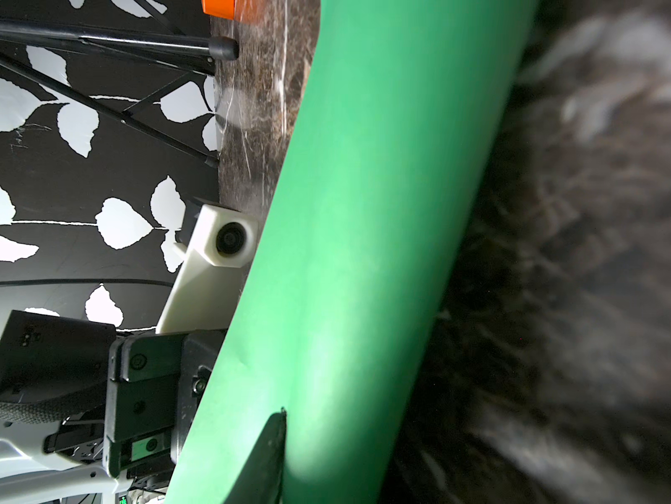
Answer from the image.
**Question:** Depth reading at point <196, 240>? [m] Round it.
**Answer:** ~0.15 m

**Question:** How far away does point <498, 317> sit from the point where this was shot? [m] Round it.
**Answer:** ~0.06 m

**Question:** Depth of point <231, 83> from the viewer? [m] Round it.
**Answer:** ~0.33 m

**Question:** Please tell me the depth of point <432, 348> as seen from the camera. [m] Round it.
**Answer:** ~0.07 m

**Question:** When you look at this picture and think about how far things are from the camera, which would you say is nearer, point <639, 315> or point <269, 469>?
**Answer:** point <639, 315>

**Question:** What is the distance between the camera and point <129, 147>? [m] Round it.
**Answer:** ~0.53 m

